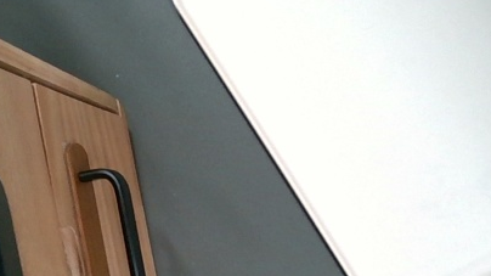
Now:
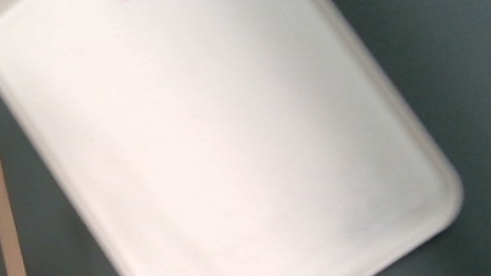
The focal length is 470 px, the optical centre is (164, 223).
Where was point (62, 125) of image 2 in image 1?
[258, 75]
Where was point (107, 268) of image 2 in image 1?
[298, 218]
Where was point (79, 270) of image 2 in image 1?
[269, 220]
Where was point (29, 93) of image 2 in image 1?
[225, 42]
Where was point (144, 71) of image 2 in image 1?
[348, 17]
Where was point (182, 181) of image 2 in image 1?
[384, 132]
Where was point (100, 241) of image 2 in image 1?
[292, 191]
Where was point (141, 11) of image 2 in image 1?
out of view
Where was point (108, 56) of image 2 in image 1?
[310, 2]
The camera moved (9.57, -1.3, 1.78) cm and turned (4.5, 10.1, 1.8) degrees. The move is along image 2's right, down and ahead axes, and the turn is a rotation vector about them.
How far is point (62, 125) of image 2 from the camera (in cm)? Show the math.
In image 1: (258, 75)
Lens distortion: small
Corrected for the turn = (258, 75) rotated by (-4.5, -10.1, -1.8) degrees = (169, 116)
Parallax in x = 169 - 62 = 107 px
Pixels from centre = 169 - 164 = 5 px
Depth = (focal length · move right - pixels from centre · move ahead) / parallax = (470 · 9.57 - 5 · 1.78) / 107 = (4497.9 - 8.9) / 107 = 4489 / 107 = 42.0 cm
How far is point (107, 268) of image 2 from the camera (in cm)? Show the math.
In image 1: (298, 218)
Lens distortion: small
Corrected for the turn = (298, 218) rotated by (-4.5, -10.1, -1.8) degrees = (212, 252)
Parallax in x = 212 - 107 = 105 px
Pixels from centre = 212 - 164 = 48 px
Depth = (focal length · move right - pixels from centre · move ahead) / parallax = (470 · 9.57 - 48 · 1.78) / 105 = (4497.9 - 85.44) / 105 = 4412.46 / 105 = 42.0 cm
